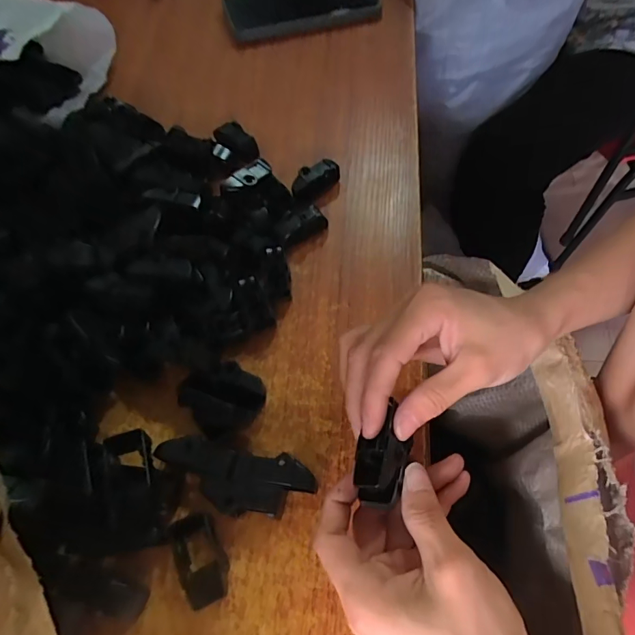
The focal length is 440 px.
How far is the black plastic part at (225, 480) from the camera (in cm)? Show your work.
Edge pixels: (154, 452), (317, 488)
True size ~ 10.2 cm
Size in the image = sqrt((317 - 154)**2 + (488 - 452)**2) = 167 px
Distance from the camera = focal length * true size / size in the image = 440 * 10.2 / 167 = 26.9 cm
